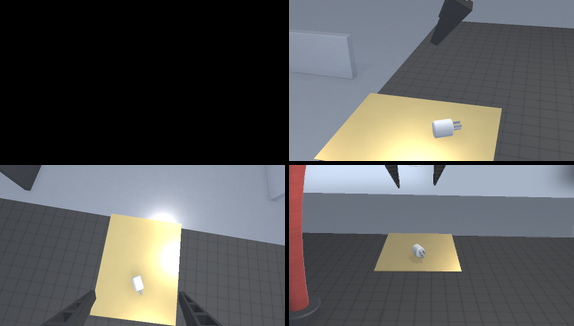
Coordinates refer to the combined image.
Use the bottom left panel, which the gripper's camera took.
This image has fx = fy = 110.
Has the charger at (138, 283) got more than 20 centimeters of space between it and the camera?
Yes.
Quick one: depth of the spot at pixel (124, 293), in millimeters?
Approximately 346 millimeters.
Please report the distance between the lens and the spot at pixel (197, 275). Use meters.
Approximately 0.371 meters.
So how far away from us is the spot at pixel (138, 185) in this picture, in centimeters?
Approximately 124.3 centimeters.
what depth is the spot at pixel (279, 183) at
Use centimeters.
Approximately 122.2 centimeters.
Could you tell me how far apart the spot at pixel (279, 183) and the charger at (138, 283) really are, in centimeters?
Approximately 190.9 centimeters.
